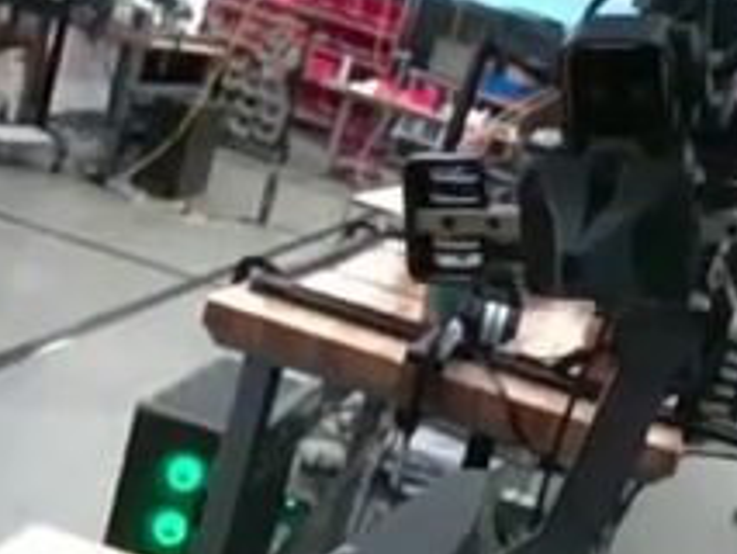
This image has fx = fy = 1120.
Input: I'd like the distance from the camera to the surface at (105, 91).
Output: It's 596.5 centimeters away.
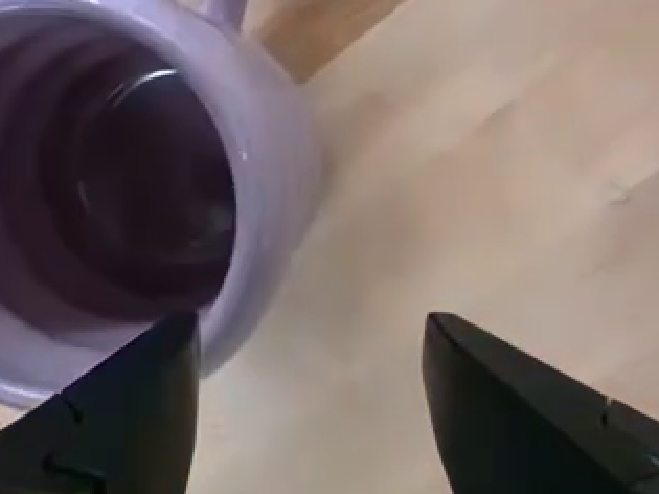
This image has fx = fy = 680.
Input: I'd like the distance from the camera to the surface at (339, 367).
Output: It's 23.0 centimeters away.
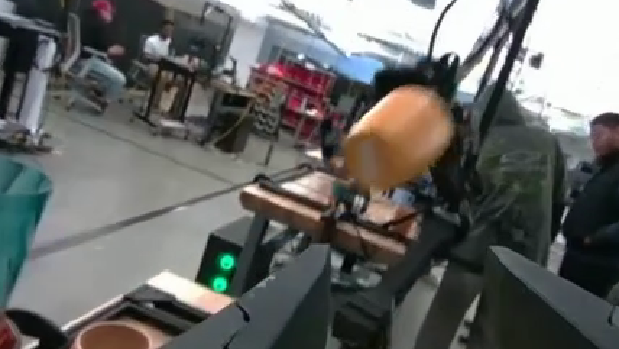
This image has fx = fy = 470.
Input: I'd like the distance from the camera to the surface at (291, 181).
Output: It's 235.3 centimeters away.
